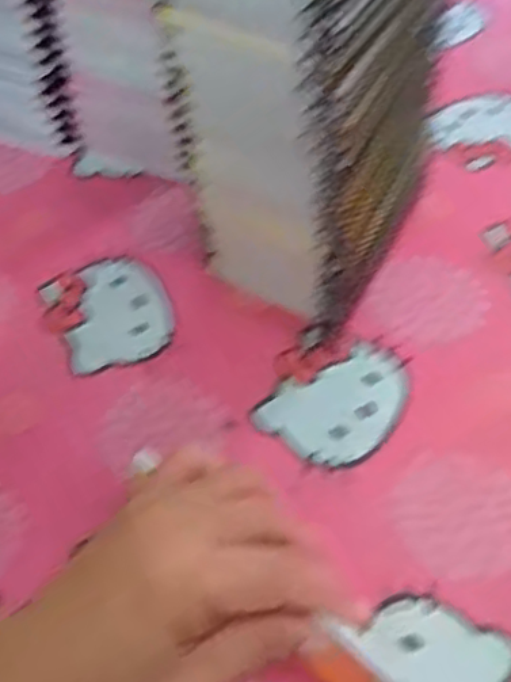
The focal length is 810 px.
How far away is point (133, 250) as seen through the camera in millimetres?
525

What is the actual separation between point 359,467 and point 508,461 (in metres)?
0.076

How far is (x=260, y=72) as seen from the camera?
351mm

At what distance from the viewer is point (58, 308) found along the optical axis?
0.500 m

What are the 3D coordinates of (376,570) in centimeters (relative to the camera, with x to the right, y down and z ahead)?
(5.7, 10.5, 40.5)

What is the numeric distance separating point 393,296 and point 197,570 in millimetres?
250

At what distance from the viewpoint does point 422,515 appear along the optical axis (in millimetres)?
417

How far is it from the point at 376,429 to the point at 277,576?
6.44 inches

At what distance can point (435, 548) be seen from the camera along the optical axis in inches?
16.08

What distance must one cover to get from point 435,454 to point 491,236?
16.1 cm

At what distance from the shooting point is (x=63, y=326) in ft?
1.611

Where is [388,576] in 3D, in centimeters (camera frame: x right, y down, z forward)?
(6.2, 10.7, 40.3)

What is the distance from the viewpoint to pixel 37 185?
22.13 inches

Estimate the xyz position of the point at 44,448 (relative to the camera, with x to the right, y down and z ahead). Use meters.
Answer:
(-0.114, 0.055, 0.450)

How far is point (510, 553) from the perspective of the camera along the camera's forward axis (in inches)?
15.98

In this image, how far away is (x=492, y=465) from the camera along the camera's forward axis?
1.407 ft
